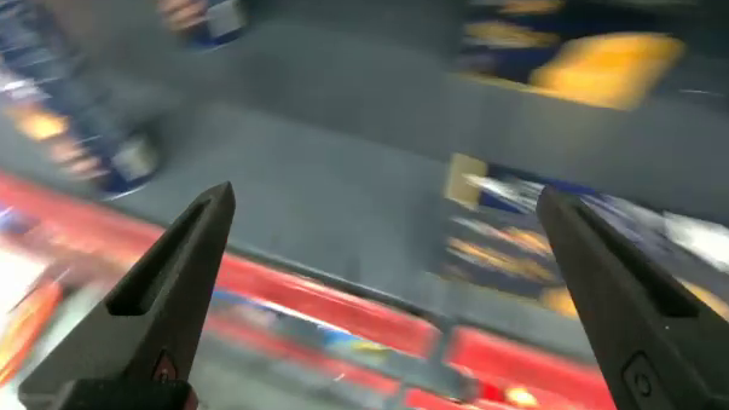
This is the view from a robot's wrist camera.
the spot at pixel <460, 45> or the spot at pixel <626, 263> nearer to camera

spot at pixel <626, 263>

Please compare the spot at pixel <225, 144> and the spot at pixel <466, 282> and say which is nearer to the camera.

spot at pixel <466, 282>

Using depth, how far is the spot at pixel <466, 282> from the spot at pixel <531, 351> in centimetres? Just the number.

7

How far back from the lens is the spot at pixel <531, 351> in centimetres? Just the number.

30

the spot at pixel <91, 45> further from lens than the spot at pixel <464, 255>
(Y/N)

Y

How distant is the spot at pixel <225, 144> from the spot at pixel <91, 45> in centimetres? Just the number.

22

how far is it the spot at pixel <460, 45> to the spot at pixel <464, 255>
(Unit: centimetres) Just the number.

24

